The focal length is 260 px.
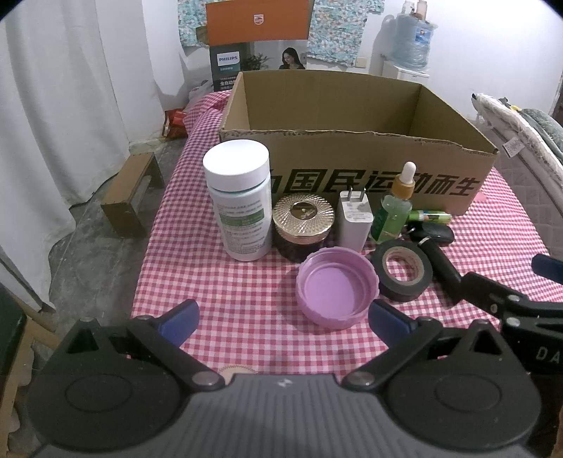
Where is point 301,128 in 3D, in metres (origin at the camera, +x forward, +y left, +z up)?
(0.418, -0.028, 0.189)

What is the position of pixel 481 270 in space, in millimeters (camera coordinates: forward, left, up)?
(247, -234, -36)

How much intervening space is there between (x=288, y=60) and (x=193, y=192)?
100.4 centimetres

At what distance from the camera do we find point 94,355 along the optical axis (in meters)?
0.06

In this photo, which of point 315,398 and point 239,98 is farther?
point 239,98

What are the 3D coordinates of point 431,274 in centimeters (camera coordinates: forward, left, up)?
(23.0, -14.6, -3.4)

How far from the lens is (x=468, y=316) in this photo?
0.694 ft

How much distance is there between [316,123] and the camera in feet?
1.35

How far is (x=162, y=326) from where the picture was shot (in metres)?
0.10

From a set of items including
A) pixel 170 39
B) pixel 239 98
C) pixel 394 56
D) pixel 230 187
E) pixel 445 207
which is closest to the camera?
pixel 230 187

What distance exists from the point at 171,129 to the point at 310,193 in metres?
1.27

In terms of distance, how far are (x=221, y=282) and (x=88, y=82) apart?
1.25m

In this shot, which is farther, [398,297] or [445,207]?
[445,207]

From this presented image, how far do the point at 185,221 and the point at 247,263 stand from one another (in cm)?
9.7

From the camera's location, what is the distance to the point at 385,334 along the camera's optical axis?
4.50 inches

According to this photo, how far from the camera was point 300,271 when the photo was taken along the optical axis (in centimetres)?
22.3

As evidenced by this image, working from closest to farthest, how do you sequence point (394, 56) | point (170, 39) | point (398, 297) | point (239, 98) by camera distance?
point (398, 297) < point (239, 98) < point (170, 39) < point (394, 56)

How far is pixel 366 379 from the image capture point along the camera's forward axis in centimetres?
5.9

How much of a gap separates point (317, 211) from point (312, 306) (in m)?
0.09

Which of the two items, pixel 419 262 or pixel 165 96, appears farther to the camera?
pixel 165 96

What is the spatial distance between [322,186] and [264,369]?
179 mm

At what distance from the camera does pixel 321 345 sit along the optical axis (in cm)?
20.6

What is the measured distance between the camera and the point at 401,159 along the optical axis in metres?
0.23
